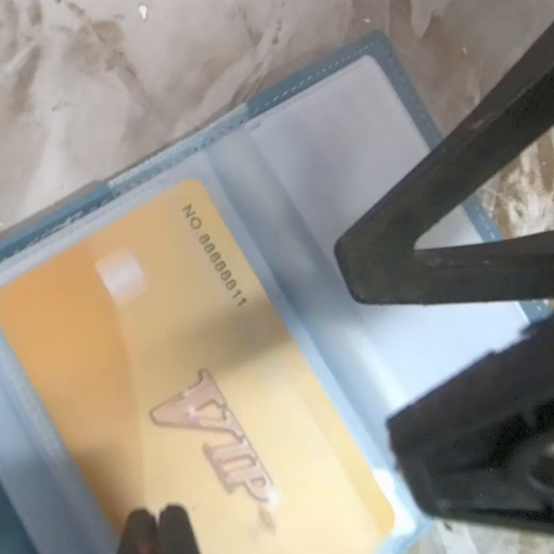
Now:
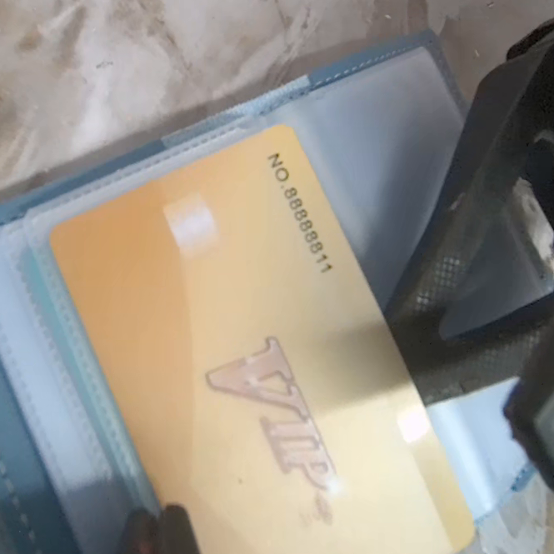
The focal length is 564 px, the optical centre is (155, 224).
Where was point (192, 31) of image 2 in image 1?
[153, 60]
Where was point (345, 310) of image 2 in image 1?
moved
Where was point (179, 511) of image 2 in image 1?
moved
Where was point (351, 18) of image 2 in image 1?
[326, 27]
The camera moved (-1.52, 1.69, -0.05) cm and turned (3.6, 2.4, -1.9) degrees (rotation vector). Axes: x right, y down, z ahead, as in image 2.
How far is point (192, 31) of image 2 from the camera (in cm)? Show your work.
Match in image 1: (153, 60)
Lens distortion: small, but non-square pixels can throw off triangulation
Depth by eye ≈ 14.8 cm
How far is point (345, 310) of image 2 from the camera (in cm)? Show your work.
Match in image 1: it moved, so can't triangulate
Depth by eye ≈ 11.0 cm
